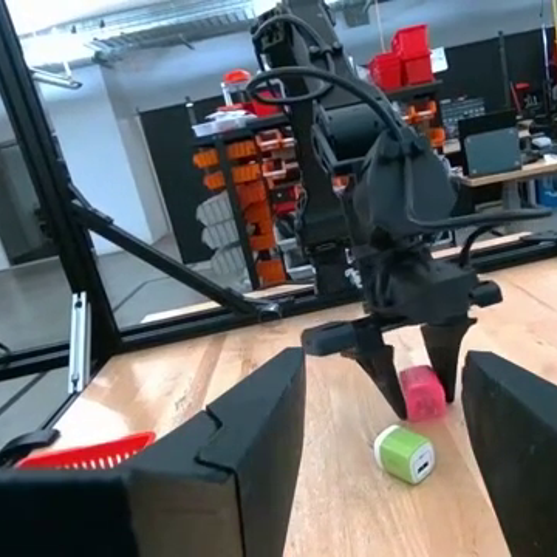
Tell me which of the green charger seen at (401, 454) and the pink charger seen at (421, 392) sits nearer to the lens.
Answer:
The closer one is the green charger.
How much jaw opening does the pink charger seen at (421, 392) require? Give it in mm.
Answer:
Looks like 35 millimetres.
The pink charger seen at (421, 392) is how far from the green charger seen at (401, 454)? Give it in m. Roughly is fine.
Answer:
It's about 0.08 metres.
